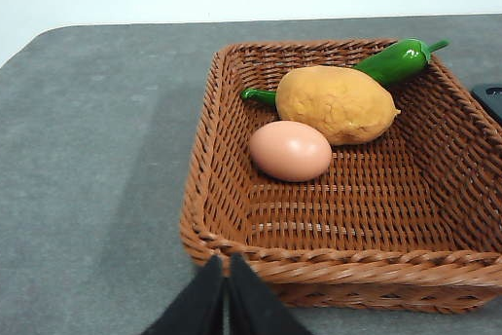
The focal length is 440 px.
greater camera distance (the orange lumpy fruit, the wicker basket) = orange lumpy fruit
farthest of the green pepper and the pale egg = green pepper
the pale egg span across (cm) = 5.9
